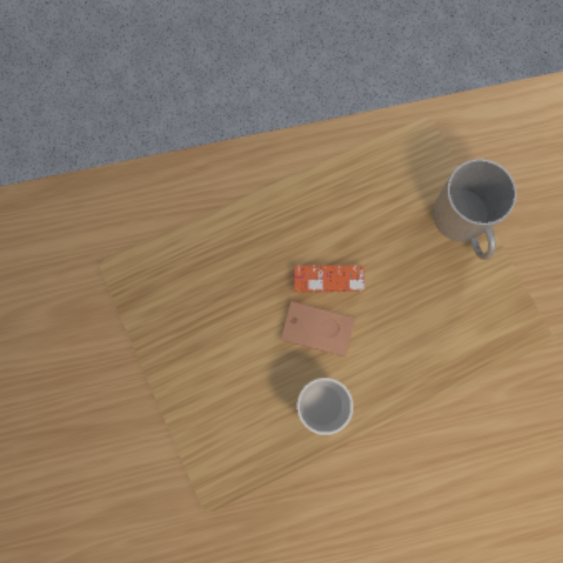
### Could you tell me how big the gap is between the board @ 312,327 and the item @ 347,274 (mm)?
15

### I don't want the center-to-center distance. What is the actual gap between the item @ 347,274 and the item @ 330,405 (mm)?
123

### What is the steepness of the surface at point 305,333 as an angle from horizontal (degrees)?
1

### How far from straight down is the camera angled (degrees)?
12

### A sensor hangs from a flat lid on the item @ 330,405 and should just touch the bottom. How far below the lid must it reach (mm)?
58

